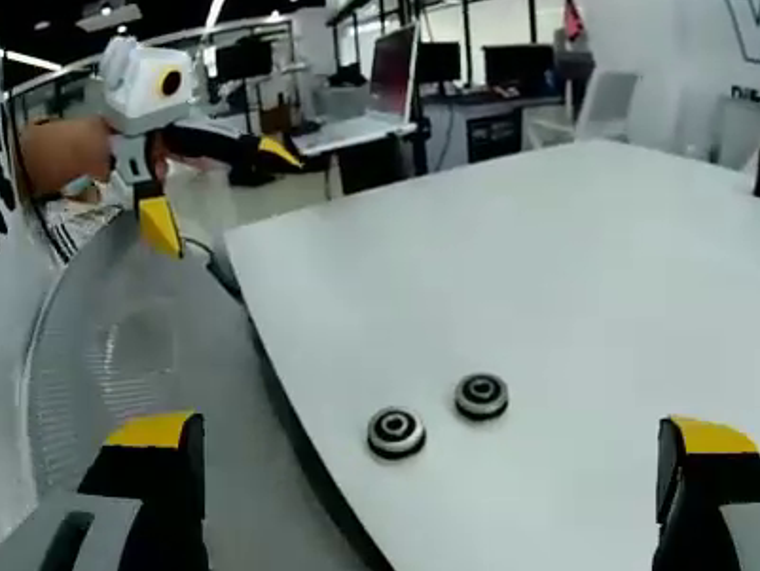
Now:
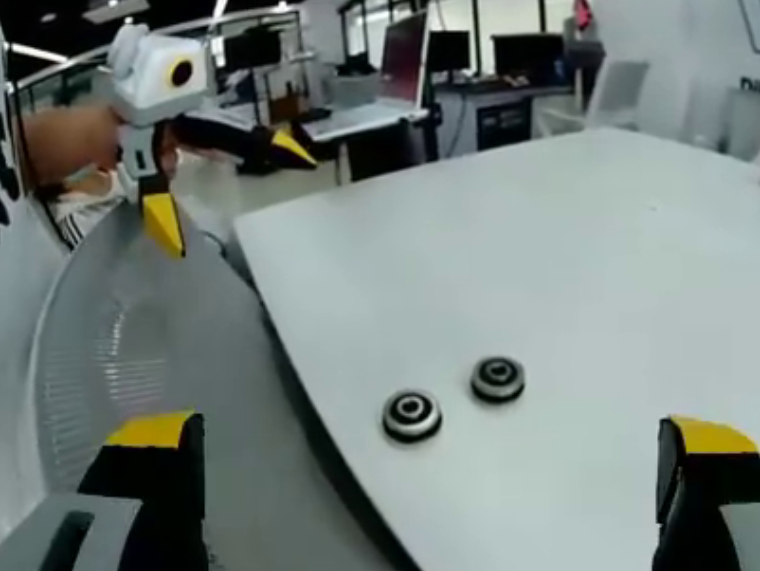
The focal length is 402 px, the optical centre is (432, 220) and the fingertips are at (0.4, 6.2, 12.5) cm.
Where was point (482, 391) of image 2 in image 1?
[466, 409]
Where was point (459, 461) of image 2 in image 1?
[445, 478]
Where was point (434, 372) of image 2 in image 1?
[419, 389]
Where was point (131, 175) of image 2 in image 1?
[126, 181]
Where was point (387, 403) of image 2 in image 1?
[372, 420]
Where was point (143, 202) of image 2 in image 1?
[138, 206]
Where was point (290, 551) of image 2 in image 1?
[279, 565]
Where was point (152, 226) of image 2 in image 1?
[149, 229]
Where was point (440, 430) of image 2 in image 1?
[424, 446]
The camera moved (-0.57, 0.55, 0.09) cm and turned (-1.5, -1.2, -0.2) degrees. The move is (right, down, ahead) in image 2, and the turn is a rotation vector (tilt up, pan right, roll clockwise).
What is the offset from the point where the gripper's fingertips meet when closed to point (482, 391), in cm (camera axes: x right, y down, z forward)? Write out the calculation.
Match in image 1: (466, 409)
Lens distortion: too large to triangulate
Depth by eye ≈ 28.3 cm
Right of the camera ≈ 3.8 cm
Down from the camera ≈ 12.9 cm
From the fingertips = (right, down, depth) - fingertips = (3.8, 12.9, 28.3) - (0.4, 6.2, 12.5) = (3.4, 6.7, 15.8) cm
Between the fingers? no
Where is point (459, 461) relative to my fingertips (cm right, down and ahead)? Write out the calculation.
Match in image 1: (445, 478)
Lens distortion: too large to triangulate
Depth by eye ≈ 24.1 cm
Right of the camera ≈ 1.9 cm
Down from the camera ≈ 16.6 cm
From the fingertips = (right, down, depth) - fingertips = (1.9, 16.6, 24.1) - (0.4, 6.2, 12.5) = (1.5, 10.4, 11.6) cm
Between the fingers? no
